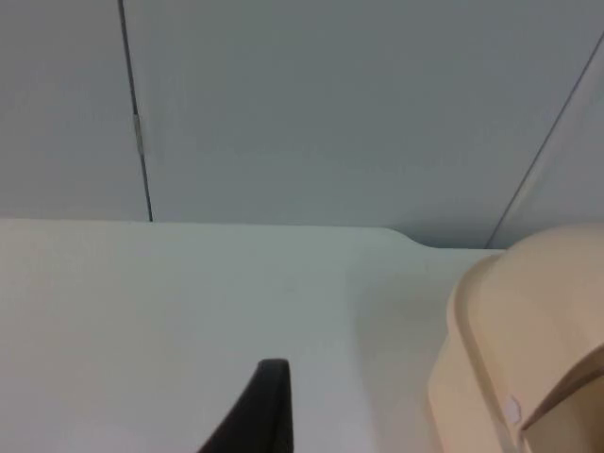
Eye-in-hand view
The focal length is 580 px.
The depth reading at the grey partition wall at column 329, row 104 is 53.8 cm.
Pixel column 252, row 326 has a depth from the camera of 56.5 cm.
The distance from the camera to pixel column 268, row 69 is 50.4 cm.
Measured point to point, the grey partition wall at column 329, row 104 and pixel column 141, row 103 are 17.1 cm apart.
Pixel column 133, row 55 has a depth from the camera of 48.4 cm.
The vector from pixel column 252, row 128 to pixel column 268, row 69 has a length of 6.7 cm.
